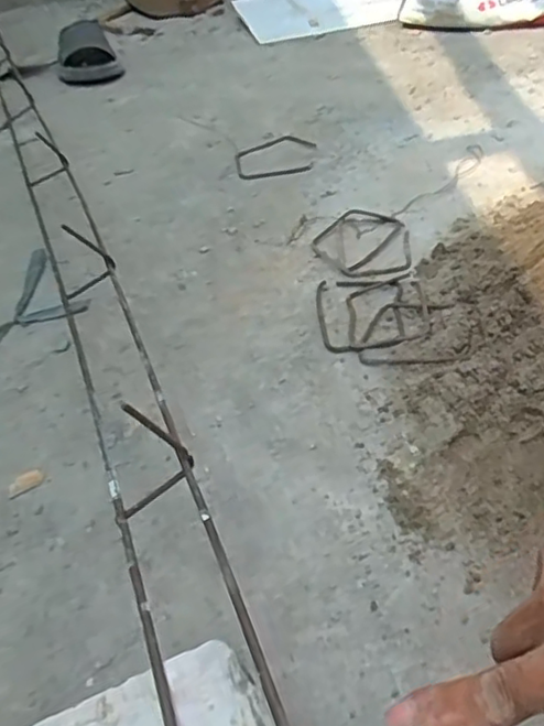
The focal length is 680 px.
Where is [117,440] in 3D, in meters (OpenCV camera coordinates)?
(-0.124, 0.061, 0.588)

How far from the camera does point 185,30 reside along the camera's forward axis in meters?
1.45

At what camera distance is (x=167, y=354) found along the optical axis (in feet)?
2.16

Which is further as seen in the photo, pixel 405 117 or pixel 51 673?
pixel 405 117

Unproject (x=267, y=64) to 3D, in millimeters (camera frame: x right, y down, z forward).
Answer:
(-8, -547, 1213)

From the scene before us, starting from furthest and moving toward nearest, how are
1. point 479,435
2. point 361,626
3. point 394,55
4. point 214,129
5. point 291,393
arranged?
point 394,55 > point 214,129 > point 291,393 > point 479,435 > point 361,626

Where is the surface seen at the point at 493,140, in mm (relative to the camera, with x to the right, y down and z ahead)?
(303, -304, 879)

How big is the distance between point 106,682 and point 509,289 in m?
0.42

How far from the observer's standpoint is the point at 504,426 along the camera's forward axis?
0.51 metres

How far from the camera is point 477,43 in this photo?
1.16 m

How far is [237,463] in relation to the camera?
0.55 metres

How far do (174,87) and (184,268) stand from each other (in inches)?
21.71

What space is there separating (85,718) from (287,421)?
269mm

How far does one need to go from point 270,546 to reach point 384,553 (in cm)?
8.0

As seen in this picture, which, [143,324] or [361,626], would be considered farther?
[143,324]

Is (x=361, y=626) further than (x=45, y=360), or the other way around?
(x=45, y=360)

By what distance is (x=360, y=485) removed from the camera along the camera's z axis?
1.693 ft

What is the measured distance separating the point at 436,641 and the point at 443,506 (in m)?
0.10

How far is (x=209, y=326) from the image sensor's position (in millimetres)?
679

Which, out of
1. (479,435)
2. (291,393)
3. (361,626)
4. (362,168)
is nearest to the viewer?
(361,626)

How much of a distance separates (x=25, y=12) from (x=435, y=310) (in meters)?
1.60

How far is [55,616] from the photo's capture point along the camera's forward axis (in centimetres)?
48.3

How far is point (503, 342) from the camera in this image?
1.804ft
